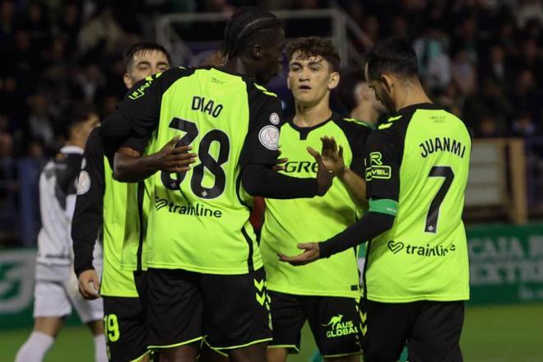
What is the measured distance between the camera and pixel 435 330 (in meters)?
12.0

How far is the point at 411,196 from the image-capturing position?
12.0 meters

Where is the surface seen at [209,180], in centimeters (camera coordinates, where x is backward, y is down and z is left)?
(-1136, 0, 30)

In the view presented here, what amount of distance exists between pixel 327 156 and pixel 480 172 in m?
21.4

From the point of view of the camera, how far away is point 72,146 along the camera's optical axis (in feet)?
60.5

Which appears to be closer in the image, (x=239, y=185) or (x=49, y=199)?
(x=239, y=185)

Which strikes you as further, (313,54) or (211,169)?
(313,54)

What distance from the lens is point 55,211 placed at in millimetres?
18734

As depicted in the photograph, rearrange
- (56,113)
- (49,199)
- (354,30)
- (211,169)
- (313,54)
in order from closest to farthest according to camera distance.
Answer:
(211,169), (313,54), (49,199), (56,113), (354,30)

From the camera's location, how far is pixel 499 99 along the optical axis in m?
39.3

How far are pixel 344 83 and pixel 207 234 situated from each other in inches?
295

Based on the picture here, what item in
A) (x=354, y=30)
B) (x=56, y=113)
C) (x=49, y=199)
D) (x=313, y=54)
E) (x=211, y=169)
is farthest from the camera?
(x=354, y=30)

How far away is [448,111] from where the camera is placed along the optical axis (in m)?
12.4

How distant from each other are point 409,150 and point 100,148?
254cm

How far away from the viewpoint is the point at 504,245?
101 feet

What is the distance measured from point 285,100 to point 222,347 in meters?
23.0

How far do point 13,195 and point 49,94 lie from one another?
15.1 feet

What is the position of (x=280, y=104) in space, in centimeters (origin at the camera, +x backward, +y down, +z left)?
(-1161, -38, -4)

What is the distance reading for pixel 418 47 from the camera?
39344 millimetres

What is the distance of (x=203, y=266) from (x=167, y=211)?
346mm

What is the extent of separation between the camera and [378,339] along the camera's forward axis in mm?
12180

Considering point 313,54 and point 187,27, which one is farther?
point 187,27

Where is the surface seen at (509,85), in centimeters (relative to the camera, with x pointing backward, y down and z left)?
(-4137, -165, -414)
